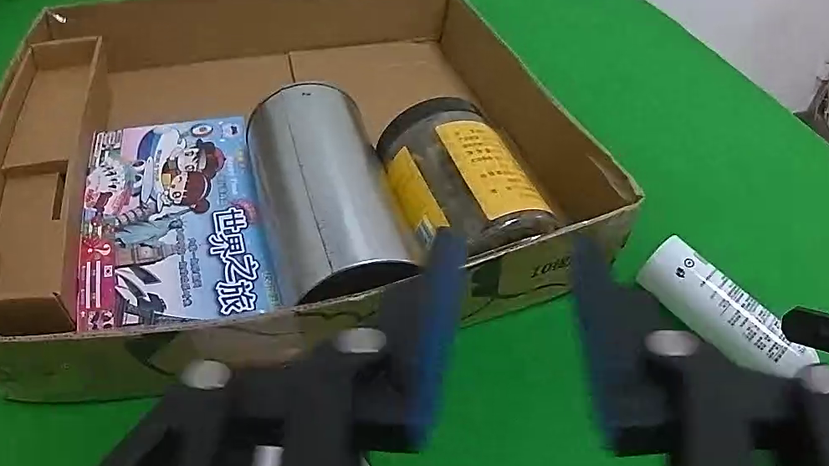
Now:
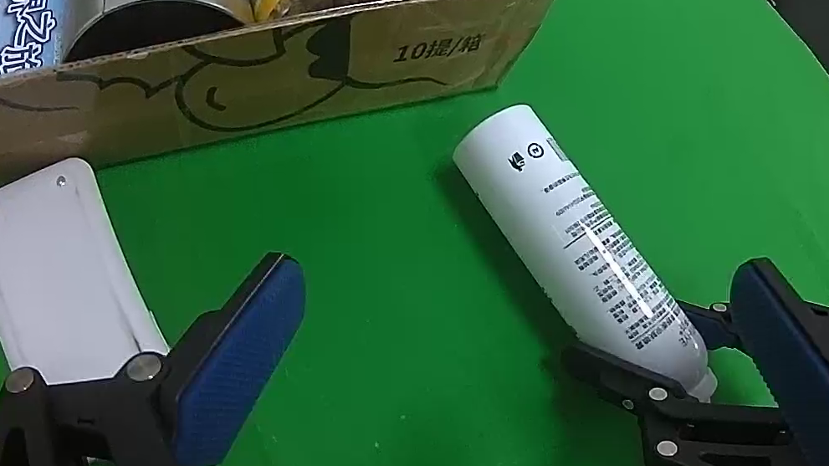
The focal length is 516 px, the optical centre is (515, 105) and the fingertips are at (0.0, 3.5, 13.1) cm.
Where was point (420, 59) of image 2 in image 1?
[548, 272]
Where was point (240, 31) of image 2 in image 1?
[424, 274]
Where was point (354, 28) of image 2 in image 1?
[503, 262]
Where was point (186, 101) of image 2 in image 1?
[384, 321]
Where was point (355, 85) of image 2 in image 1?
[503, 297]
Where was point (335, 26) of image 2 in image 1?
[491, 263]
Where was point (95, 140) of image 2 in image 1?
[313, 350]
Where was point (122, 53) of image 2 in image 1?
[345, 297]
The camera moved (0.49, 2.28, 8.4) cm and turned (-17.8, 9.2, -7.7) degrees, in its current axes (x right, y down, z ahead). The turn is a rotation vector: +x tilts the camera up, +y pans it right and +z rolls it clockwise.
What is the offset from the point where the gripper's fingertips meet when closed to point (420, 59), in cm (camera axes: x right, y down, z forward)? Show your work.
Match in image 1: (548, 272)
Lens distortion: too large to triangulate
Estimated depth ≈ 21.6 cm
Right of the camera = (x - centre x) × depth / focal length = (420 - 515) × 21.6 / 516 = -4.0 cm
Down from the camera = (y - centre y) × depth / focal length = (59 - 105) × 21.6 / 516 = -1.9 cm
From the fingertips = (right, down, depth) - fingertips = (-4.0, -1.9, 21.6) - (0.0, 3.5, 13.1) = (-4.0, -5.4, 8.5) cm
Between the fingers? no
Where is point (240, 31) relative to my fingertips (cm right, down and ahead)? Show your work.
Match in image 1: (424, 274)
Lens distortion: too large to triangulate
Estimated depth ≈ 14.7 cm
Right of the camera ≈ -8.8 cm
Down from the camera ≈ -2.4 cm
From the fingertips = (right, down, depth) - fingertips = (-8.8, -2.4, 14.7) - (0.0, 3.5, 13.1) = (-8.8, -5.9, 1.6) cm
Between the fingers? no
